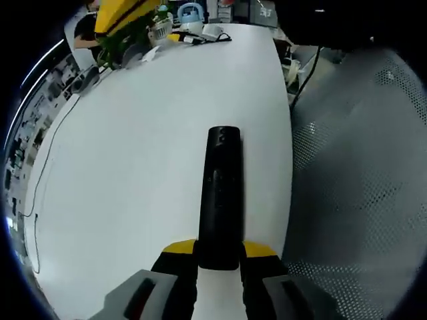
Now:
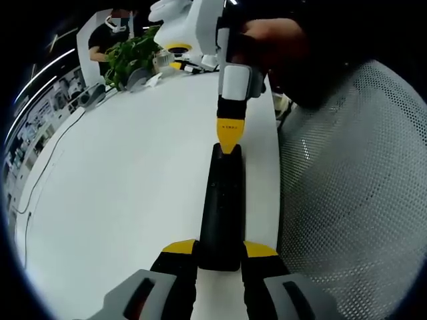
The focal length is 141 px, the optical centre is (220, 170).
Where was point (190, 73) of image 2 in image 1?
[190, 44]
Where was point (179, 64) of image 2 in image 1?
[178, 35]
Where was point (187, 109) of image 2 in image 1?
[189, 84]
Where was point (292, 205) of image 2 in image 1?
[303, 198]
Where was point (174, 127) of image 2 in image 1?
[175, 105]
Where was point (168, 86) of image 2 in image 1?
[167, 60]
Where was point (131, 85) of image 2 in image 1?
[126, 62]
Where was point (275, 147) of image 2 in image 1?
[287, 129]
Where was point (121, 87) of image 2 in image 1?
[116, 66]
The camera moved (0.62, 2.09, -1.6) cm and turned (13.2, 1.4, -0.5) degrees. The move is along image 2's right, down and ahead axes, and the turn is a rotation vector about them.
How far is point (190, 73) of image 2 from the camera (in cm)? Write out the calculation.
Match in image 1: (190, 44)
Lens distortion: too large to triangulate
Estimated depth ~ 47.0 cm
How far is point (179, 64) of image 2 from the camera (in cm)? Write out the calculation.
Match in image 1: (178, 35)
Lens distortion: too large to triangulate
Estimated depth ~ 41.1 cm
